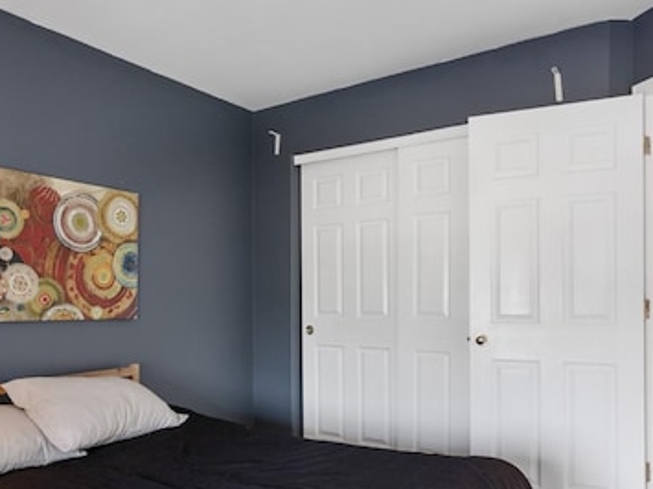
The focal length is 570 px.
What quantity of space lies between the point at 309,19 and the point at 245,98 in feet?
3.79

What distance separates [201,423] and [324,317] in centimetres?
138

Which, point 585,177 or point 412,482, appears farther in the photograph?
point 585,177

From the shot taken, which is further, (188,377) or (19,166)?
(188,377)

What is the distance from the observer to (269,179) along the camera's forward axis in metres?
4.06

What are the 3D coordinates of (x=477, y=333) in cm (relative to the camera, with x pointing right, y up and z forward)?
(80, -48, 303)

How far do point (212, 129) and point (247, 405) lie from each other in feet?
6.23

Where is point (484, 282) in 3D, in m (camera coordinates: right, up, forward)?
(0.83, -0.21, 3.03)

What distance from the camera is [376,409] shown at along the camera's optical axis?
3511mm

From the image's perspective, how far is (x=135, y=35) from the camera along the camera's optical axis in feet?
9.69

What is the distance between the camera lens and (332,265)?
378 cm

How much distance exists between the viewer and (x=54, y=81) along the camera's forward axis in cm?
285

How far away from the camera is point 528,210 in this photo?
296cm

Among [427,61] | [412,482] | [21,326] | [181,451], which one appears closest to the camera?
[412,482]

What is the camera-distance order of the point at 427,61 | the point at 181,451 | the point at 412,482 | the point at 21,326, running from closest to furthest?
the point at 412,482
the point at 181,451
the point at 21,326
the point at 427,61

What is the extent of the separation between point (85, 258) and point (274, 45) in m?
1.49

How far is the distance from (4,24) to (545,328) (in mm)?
2939

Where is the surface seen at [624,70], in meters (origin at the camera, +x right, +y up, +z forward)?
(1.45, 0.83, 2.95)

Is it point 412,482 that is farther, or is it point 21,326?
point 21,326

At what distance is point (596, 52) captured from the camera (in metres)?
2.98

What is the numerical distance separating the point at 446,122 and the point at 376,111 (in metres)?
0.48

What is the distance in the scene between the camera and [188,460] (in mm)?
2082

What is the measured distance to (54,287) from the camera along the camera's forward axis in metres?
2.71
